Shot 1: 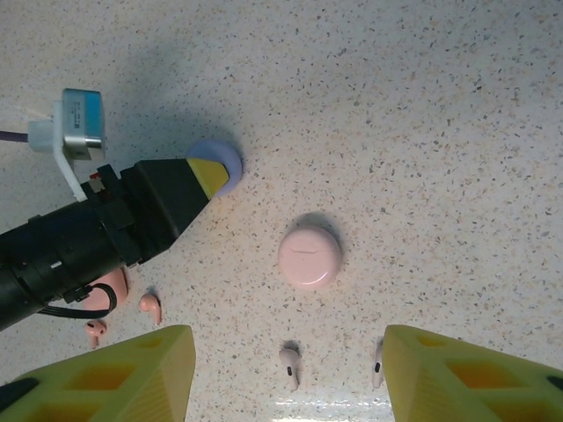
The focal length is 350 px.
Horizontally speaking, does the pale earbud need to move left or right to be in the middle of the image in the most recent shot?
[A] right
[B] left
A
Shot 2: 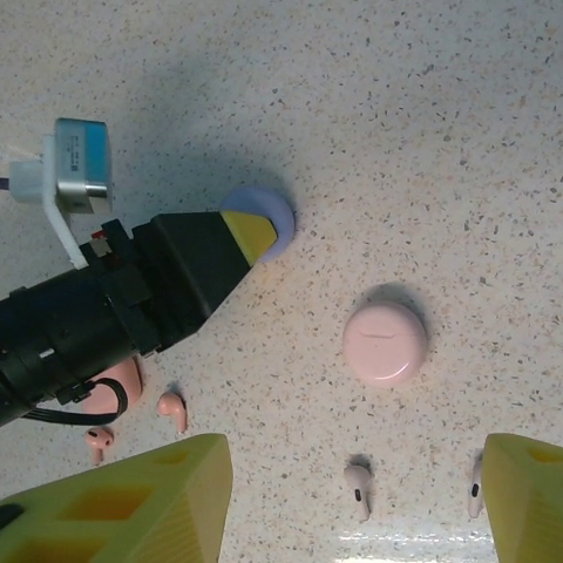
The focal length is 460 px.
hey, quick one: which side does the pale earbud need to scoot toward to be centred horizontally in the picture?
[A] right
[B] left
A
